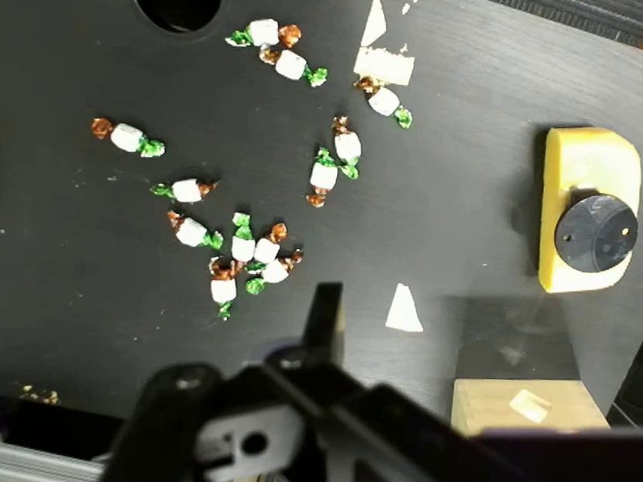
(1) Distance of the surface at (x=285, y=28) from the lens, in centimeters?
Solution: The depth is 48.7 cm.
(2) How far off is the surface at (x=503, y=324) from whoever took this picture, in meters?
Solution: 0.583 m.
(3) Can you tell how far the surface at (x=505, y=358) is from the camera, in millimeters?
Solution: I'd estimate 597 mm.
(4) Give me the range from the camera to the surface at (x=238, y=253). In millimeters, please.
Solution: The depth is 562 mm.
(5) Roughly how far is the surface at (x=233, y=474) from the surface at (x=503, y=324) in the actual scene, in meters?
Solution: It's about 0.513 m.
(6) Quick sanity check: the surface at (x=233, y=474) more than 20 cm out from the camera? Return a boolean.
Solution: False
